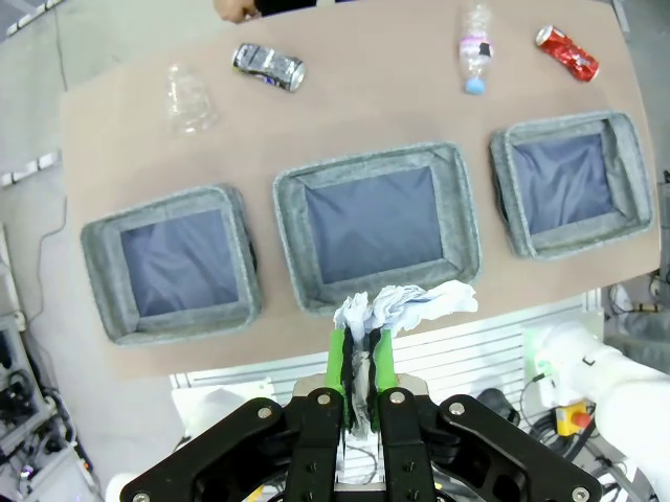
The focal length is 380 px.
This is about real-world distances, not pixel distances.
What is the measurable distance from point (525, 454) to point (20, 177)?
2175 millimetres

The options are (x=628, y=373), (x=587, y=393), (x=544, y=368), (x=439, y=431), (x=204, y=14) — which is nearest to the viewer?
(x=439, y=431)

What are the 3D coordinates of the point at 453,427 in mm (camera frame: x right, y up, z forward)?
(31, -46, 93)

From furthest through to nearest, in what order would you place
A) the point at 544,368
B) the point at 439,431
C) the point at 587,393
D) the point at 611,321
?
the point at 611,321
the point at 544,368
the point at 587,393
the point at 439,431

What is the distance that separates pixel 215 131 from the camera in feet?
1.96

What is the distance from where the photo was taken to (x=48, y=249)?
59.07 inches

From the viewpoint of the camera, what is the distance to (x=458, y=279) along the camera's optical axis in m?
0.59

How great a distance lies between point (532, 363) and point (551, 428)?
0.725 ft

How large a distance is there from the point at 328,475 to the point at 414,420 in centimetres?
2.9

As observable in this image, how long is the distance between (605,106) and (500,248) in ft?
1.25

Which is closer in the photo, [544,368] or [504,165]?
[504,165]

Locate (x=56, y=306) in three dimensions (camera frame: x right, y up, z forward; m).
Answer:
(-1.436, -0.257, 1.545)

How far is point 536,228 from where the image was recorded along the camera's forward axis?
60.7cm

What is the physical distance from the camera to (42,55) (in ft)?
4.45

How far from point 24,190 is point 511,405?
2.23 metres

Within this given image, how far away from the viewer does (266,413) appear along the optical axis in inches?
3.95

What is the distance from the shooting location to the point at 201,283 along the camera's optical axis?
62.8cm

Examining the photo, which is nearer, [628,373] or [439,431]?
[439,431]

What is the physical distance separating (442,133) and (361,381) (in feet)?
1.81

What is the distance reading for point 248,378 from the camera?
0.80 metres

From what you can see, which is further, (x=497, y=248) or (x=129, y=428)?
(x=129, y=428)

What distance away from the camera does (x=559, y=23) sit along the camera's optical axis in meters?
0.56

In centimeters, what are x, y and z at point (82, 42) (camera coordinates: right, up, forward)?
(-127.3, 106.7, 135.7)
